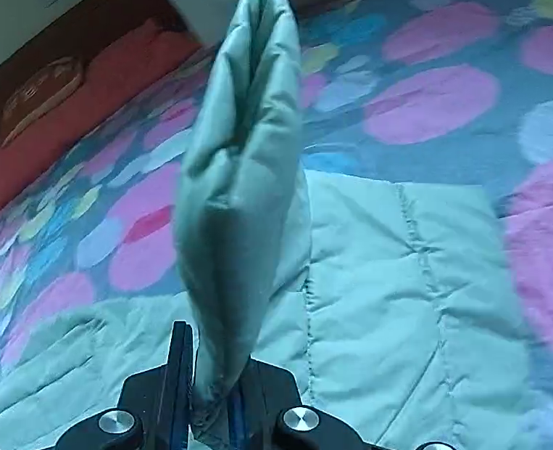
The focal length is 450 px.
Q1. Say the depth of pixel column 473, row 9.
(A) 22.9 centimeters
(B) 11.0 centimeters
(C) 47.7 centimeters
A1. (C)

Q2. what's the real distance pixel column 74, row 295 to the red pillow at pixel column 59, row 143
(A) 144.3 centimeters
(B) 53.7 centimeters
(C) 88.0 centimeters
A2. (C)

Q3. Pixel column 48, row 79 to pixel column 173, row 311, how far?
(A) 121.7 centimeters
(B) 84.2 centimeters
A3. (A)

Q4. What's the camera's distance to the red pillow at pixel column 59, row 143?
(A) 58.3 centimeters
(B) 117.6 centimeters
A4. (B)

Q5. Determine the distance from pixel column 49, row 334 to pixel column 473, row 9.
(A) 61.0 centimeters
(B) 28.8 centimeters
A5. (A)

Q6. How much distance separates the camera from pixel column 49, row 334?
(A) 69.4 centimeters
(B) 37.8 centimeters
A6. (B)

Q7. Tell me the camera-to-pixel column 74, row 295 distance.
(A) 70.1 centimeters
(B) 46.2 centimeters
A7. (B)

